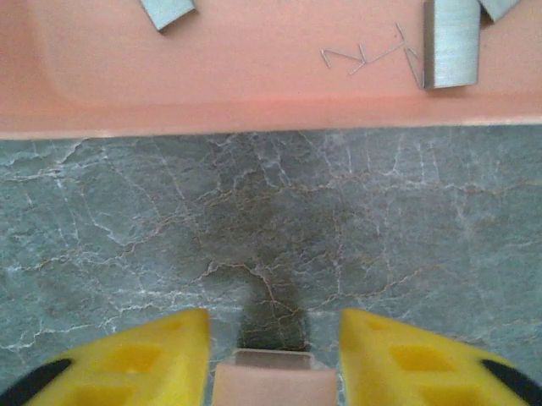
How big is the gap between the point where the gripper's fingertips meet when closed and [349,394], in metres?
0.03

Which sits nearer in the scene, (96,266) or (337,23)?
(337,23)

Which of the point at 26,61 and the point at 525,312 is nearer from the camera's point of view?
the point at 26,61

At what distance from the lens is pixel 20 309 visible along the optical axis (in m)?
0.12

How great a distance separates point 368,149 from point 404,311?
0.06 m

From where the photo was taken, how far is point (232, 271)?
0.370 feet

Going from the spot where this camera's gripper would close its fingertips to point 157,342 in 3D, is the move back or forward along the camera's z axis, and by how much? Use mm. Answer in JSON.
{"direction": "back", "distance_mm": 23}

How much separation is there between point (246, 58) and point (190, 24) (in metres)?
0.02

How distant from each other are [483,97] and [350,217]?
5.2cm

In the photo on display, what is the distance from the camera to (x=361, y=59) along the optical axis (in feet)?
0.31

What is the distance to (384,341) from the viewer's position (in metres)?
0.07

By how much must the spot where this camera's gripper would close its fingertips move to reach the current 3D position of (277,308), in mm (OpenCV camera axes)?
(1, 3, 22)

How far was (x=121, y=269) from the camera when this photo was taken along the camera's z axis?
4.48 inches

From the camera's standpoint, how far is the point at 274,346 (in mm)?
119

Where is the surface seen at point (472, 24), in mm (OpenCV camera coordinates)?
(53, -47, 88)

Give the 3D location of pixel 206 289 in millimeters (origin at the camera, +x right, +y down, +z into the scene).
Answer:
(-24, 31, 115)

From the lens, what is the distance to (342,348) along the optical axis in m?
0.09

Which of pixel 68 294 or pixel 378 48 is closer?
pixel 378 48

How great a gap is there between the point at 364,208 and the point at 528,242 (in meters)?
0.06

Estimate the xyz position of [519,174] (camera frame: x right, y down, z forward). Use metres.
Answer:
(0.077, -0.008, 0.103)

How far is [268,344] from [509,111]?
101 mm

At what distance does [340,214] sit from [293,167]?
0.02 meters

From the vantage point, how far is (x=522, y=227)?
10.7 centimetres

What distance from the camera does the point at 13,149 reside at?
0.10 metres

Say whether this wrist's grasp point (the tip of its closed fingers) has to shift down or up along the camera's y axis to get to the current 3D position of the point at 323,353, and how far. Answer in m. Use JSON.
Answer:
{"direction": "down", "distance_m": 0.020}
